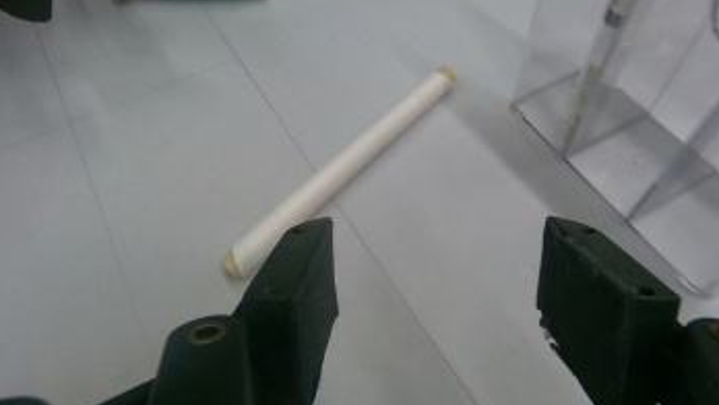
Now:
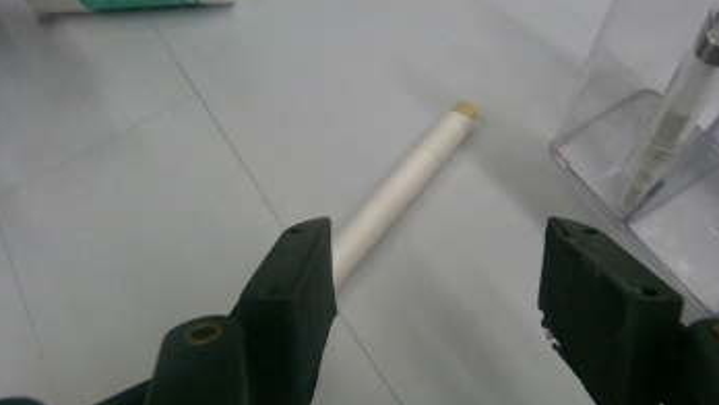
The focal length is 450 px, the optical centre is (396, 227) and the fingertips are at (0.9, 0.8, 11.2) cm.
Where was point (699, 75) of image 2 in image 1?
[607, 36]
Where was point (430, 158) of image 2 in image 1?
[417, 103]
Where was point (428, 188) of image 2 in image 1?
[413, 127]
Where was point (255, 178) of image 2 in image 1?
[280, 116]
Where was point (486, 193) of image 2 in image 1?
[460, 134]
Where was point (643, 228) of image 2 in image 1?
[578, 160]
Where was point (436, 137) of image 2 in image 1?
[423, 89]
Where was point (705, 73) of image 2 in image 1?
[610, 33]
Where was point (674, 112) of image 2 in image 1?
[592, 65]
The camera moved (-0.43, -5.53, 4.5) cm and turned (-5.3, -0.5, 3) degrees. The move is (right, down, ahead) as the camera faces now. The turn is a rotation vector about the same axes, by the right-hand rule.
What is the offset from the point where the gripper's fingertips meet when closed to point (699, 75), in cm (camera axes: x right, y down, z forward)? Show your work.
Match in image 1: (607, 36)
Lens distortion: small
Corrected for the turn = (607, 36) rotated by (5.3, 0.5, -3) degrees = (610, -28)
Parallax in y = -28 - 75 = -103 px
Pixels from centre = -28 - 227 = -255 px
Depth = (focal length · move down - pixels from centre · move ahead) / parallax = (450 · (-5.53) - (-255) · 4.5) / (-103) = (-2488.5 - (-1147.5)) / (-103) = -1341 / (-103) = 13.0 cm
Right of the camera = (x - centre x) · depth / focal length = (699 - 396) · 13.0 / 450 = 8.8 cm
Down from the camera = (y - centre y) · depth / focal length = (75 - 227) · 13.0 / 450 = -4.4 cm
Offset = (right, down, depth) - fingertips = (8.8, -4.4, 13.0) - (0.9, 0.8, 11.2) = (7.9, -5.2, 1.8) cm
If I closed now, would that point be between the fingertips? no
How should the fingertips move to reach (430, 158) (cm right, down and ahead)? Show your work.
Match in image 1: (417, 103)
Lens distortion: small
Corrected for the turn = (417, 103) rotated by (5.3, 0.5, -3) degrees = (414, 56)
Parallax in y = 56 - 158 = -102 px
Pixels from centre = 56 - 227 = -171 px
Depth = (focal length · move down - pixels from centre · move ahead) / parallax = (450 · (-5.53) - (-171) · 4.5) / (-102) = (-2488.5 - (-769.5)) / (-102) = -1719 / (-102) = 16.9 cm
Right of the camera = (x - centre x) · depth / focal length = (430 - 396) · 16.9 / 450 = 1.3 cm
Down from the camera = (y - centre y) · depth / focal length = (158 - 227) · 16.9 / 450 = -2.6 cm
Offset = (right, down, depth) - fingertips = (1.3, -2.6, 16.9) - (0.9, 0.8, 11.2) = (0.4, -3.4, 5.7) cm
If I closed now, would that point be between the fingertips? no
